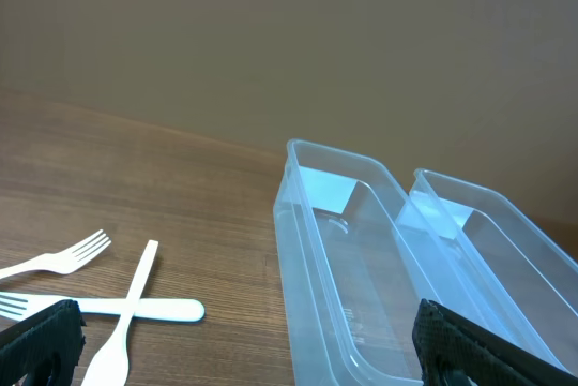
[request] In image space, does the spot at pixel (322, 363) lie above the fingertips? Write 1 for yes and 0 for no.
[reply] 0
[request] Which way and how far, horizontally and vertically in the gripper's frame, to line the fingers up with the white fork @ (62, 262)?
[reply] left: 16.4 centimetres, down: 11.4 centimetres
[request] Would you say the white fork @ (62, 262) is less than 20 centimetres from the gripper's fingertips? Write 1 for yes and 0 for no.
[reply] 0
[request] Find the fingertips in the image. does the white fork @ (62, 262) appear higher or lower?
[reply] higher
